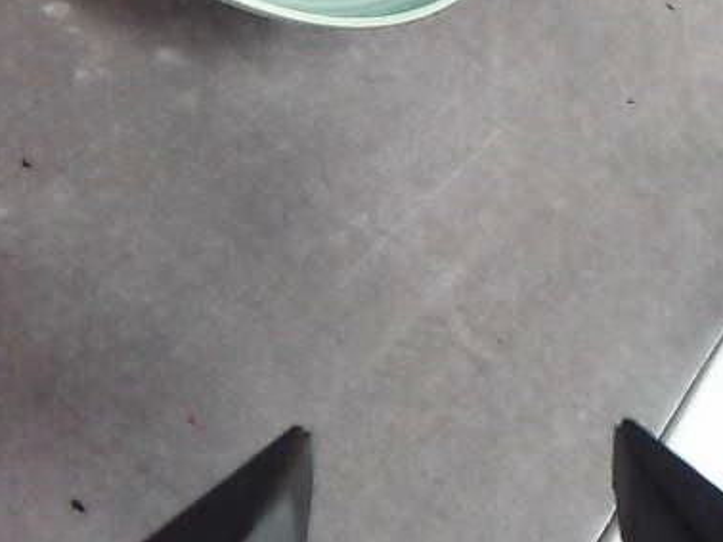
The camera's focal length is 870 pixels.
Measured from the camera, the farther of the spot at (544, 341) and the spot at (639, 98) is the spot at (639, 98).
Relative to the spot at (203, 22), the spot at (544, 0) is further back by 7 cm.
